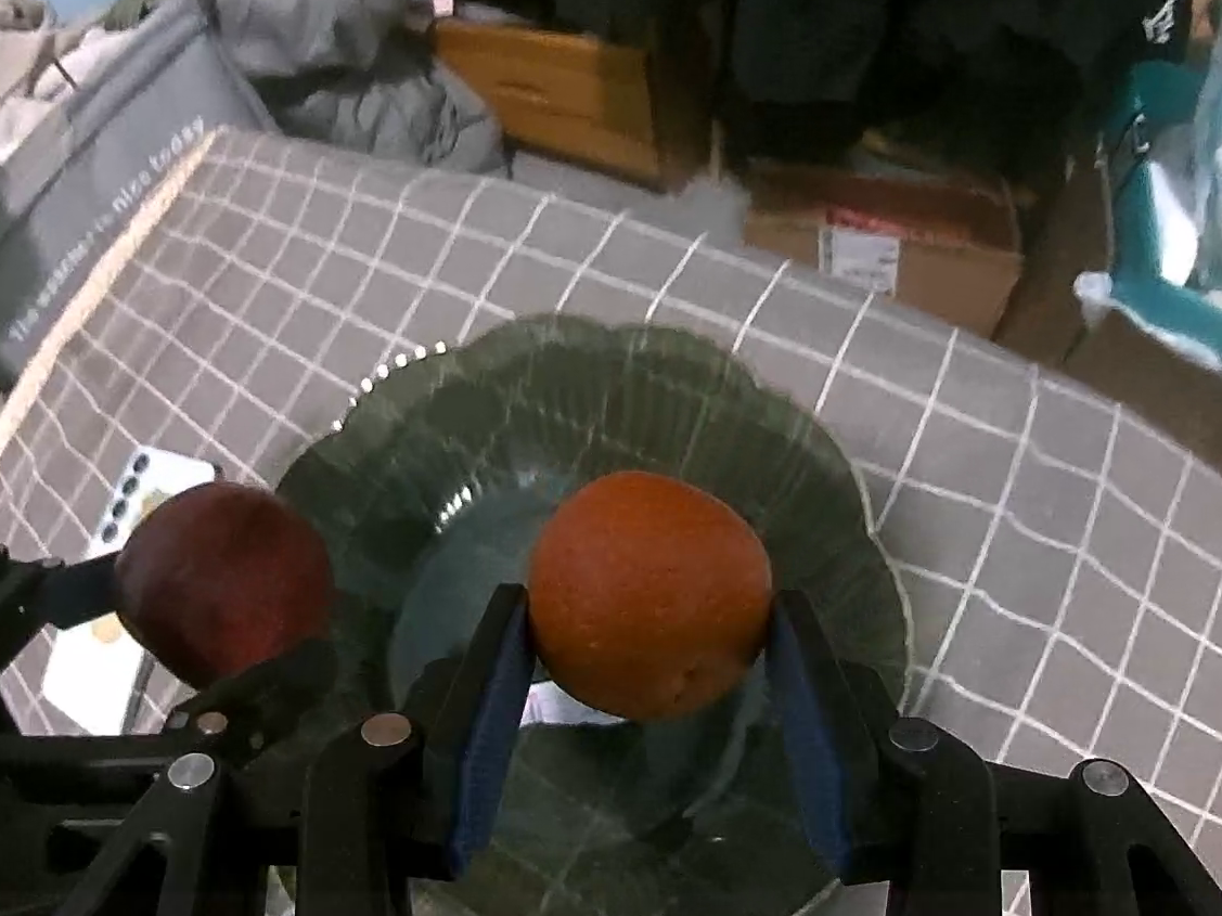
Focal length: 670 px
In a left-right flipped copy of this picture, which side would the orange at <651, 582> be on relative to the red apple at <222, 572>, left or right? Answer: left
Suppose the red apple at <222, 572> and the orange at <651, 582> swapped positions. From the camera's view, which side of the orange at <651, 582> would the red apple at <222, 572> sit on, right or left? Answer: right
